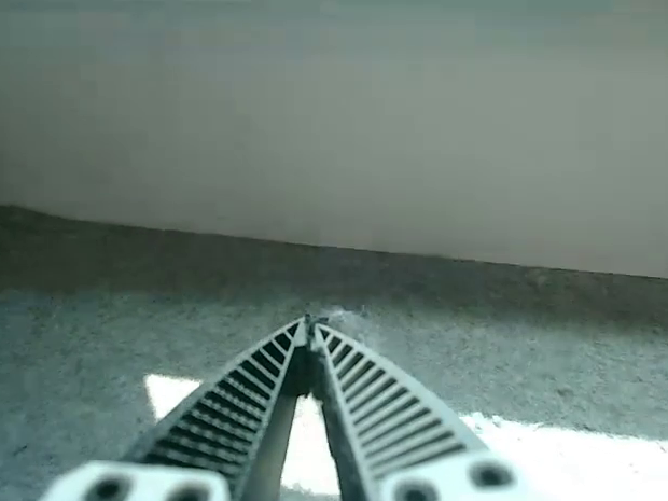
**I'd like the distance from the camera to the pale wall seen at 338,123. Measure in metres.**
0.448

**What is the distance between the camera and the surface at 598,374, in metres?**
0.352

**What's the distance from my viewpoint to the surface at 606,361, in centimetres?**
36.5

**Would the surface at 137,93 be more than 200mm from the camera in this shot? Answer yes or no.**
Yes.

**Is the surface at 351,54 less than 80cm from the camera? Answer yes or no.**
Yes.

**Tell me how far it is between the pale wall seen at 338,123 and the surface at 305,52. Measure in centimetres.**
6.7

